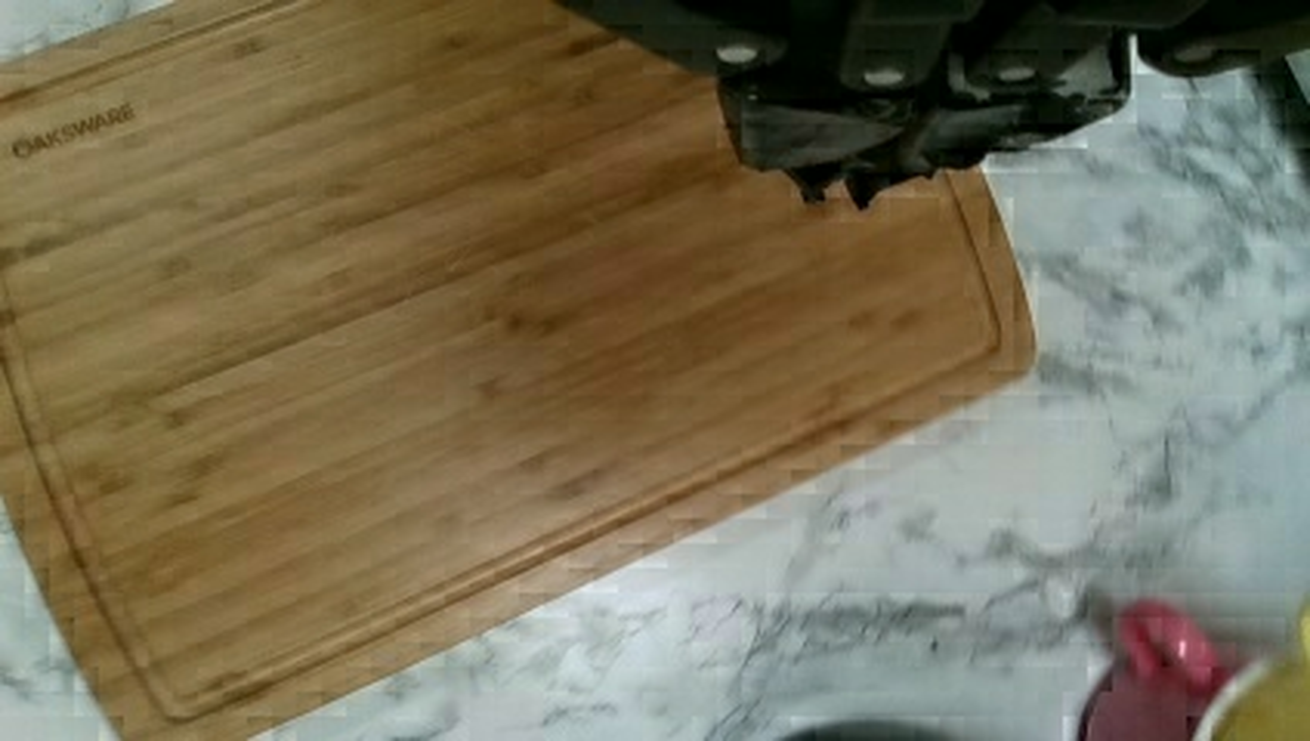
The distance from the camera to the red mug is 404 millimeters.
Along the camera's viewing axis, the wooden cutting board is 394 millimeters out.
